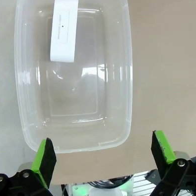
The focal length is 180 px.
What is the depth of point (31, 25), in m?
0.382
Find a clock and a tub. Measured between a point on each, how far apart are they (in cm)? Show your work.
Clock: at (64, 29), depth ~ 32.7 cm
Tub: at (125, 66), depth ~ 33.8 cm
Offset across the image ~ 13.8 cm
Depth offset = 33.8 - 32.7 = 1.1 cm
Total distance = sqrt(offset across the image**2 + depth offset**2) = sqrt(13.8**2 + 1.1**2) = 13.8 cm
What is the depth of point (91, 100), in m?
0.433
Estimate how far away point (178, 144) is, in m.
0.501
